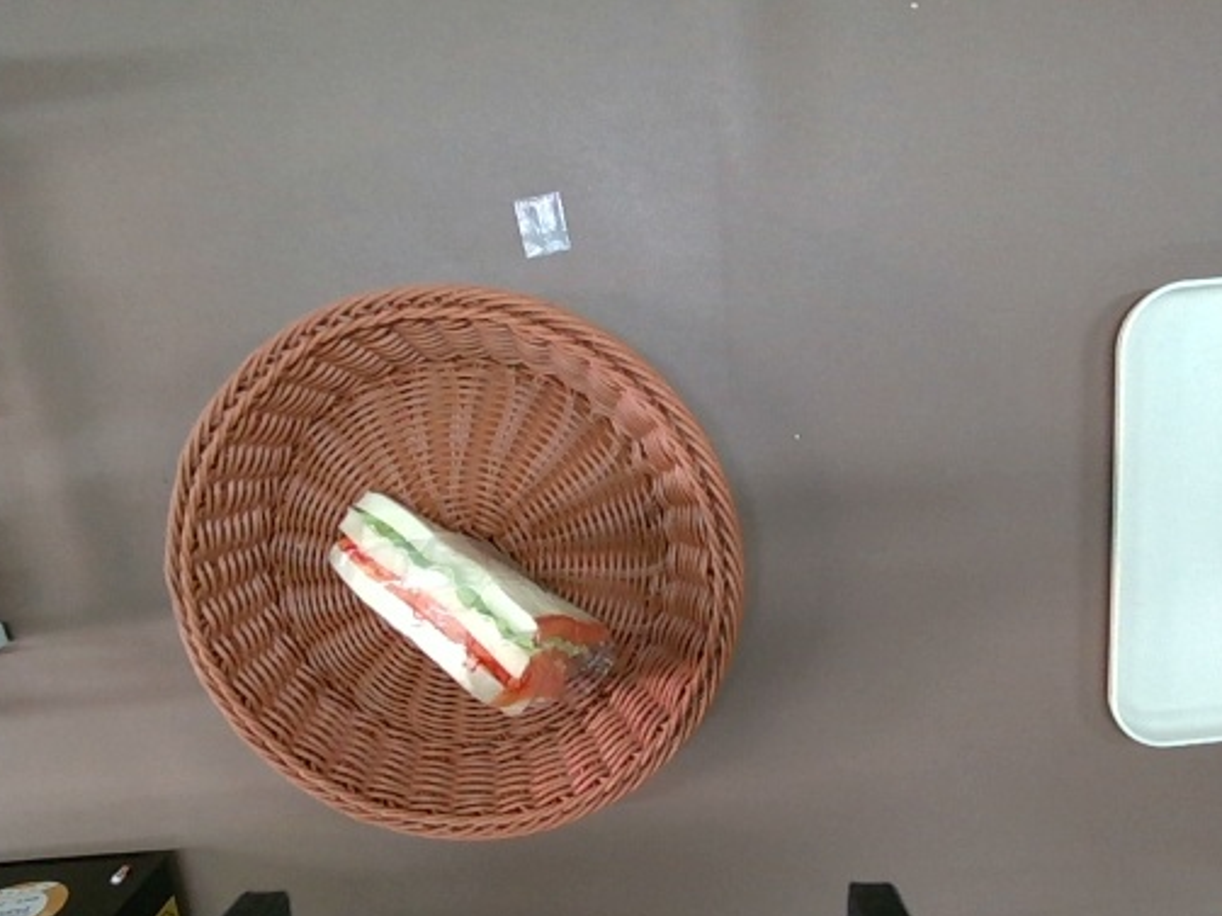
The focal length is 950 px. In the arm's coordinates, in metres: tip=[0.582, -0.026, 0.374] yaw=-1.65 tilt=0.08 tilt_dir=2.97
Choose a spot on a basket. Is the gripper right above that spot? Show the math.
Basket: at (477, 406)
Spot straight below the gripper: (612, 490)
Error right in the image ≈ -0.071 m
Error up in the image ≈ 0.047 m
Image right, in the arm's axes = (cos(yaw), sin(yaw)) = (cos(-1.65), sin(-1.65)) = (-0.079, -0.997)
Image up, in the arm's axes = (-sin(yaw), cos(yaw)) = (0.997, -0.079)
Move = error right × image right + error up × image up = -0.071 × (-0.079, -0.997) + 0.047 × (0.997, -0.079) = (0.052, 0.067) m
New position = tip + move = (0.582, -0.026) + (0.052, 0.067) = (0.634, 0.041) m
Distance to move = √(0.052² + 0.067²) = 0.085 m
Lined up (within 0.02 m)? 0.085 ≥ 0.02, so no
